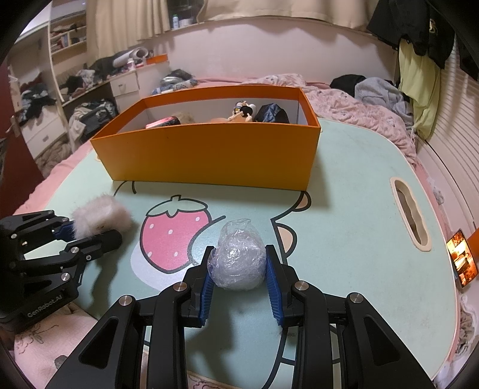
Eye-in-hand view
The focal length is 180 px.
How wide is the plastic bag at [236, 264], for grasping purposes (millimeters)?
approx. 31 mm
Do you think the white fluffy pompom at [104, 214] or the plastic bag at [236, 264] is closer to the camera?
the plastic bag
